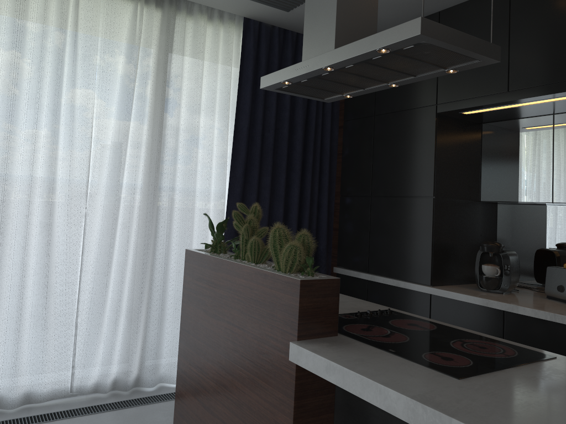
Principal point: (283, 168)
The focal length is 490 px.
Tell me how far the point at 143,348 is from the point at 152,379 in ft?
0.66

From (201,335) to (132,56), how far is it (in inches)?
70.6

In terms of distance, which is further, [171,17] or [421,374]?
[171,17]

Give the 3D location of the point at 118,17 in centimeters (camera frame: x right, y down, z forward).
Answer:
(-104, -96, 310)

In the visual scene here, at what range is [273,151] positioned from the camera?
11.8ft

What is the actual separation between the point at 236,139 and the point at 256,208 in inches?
52.4

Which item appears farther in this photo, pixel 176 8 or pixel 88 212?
pixel 176 8

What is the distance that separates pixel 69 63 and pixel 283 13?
4.74 ft

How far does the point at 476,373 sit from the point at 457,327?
603mm

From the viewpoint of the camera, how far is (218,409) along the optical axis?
2.07 m

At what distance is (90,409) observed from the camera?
278cm

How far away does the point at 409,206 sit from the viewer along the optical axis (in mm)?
3271

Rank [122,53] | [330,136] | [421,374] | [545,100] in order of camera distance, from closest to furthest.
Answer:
[421,374] < [545,100] < [122,53] < [330,136]

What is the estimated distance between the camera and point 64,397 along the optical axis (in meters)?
2.91

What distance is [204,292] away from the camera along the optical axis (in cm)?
229

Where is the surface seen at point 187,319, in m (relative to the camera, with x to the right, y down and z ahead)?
(-0.48, 0.75, 2.43)

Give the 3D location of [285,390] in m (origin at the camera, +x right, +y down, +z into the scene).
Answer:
(0.01, 0.76, 1.68)

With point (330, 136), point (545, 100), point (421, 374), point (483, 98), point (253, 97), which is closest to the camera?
point (421, 374)

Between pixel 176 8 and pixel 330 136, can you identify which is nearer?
pixel 176 8

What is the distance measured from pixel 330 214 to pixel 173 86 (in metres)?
1.59

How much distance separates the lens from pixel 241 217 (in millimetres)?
2121

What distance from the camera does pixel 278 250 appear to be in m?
1.83

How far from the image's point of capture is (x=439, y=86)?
3.15 m
